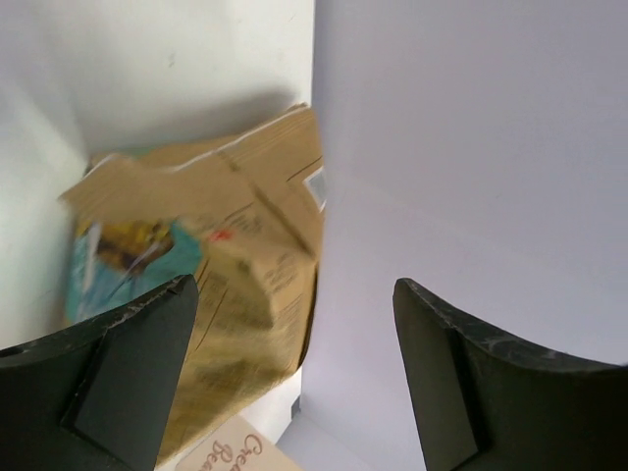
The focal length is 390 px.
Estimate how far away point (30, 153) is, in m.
0.160
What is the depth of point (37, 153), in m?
0.163
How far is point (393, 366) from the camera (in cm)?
57.9
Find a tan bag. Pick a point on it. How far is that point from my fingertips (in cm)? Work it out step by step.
Where the fingertips would meet: pixel (292, 282), depth ≈ 14.9 cm
Tan bag: pixel (245, 193), depth ≈ 20.9 cm
Forward = object depth - fingertip depth = 20.9 - 14.9 = 6.0 cm
Right of the fingertips ≈ -2.8 cm
Down from the fingertips ≈ -4.1 cm
Distance = √(forward² + right² + down²) = √(6.0² + (-2.8)² + (-4.1)²) = 7.8 cm
